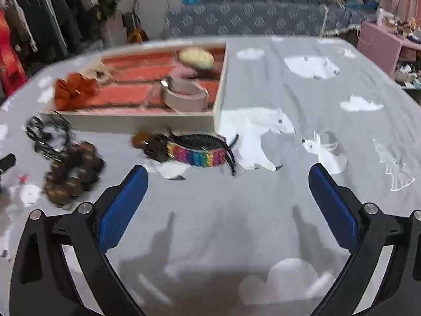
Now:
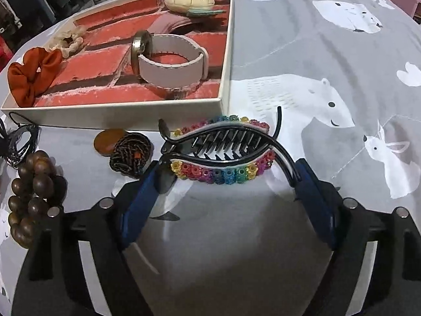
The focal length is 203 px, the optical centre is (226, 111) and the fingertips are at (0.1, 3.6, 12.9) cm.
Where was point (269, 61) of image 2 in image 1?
[246, 99]
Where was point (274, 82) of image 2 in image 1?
[247, 111]
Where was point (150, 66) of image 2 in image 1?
[172, 96]
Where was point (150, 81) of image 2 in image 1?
[171, 107]
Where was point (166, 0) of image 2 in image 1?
[180, 56]
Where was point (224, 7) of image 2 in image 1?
[220, 63]
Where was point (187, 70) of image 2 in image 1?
[194, 102]
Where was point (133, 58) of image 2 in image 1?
[161, 92]
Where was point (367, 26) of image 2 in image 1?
[324, 73]
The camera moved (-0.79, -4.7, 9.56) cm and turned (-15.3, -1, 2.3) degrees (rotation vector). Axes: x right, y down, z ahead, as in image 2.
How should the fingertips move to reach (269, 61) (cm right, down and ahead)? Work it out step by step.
In image 1: (246, 99)
Lens distortion: too large to triangulate
Estimated depth ~ 17.4 cm
Right of the camera ~ 3.8 cm
Down from the camera ~ -4.4 cm
Offset = (right, down, depth) - fingertips = (3.8, -4.4, 17.4) - (0.1, 3.6, 12.9) = (3.7, -8.0, 4.5) cm
Would closing now pinch that exact spot? no
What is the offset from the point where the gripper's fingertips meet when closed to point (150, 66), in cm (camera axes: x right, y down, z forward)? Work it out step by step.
In image 1: (172, 96)
Lens distortion: too large to triangulate
Estimated depth ~ 14.6 cm
Right of the camera ~ -5.9 cm
Down from the camera ~ -3.5 cm
Offset = (right, down, depth) - fingertips = (-5.9, -3.5, 14.6) - (0.1, 3.6, 12.9) = (-6.0, -7.1, 1.7) cm
Would closing now pinch that exact spot? no
